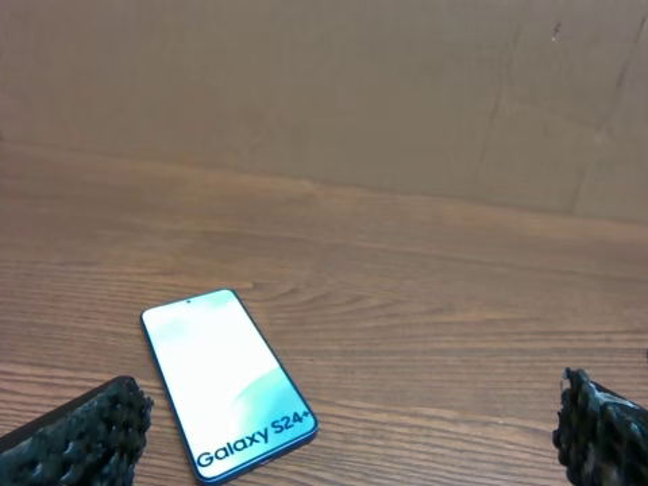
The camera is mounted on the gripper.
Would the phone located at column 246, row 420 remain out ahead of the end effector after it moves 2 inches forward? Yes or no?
yes
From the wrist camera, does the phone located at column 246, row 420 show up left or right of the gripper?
left
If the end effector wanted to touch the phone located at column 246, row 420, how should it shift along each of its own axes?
left by 2.7 inches, down by 5.6 inches and forward by 4.8 inches
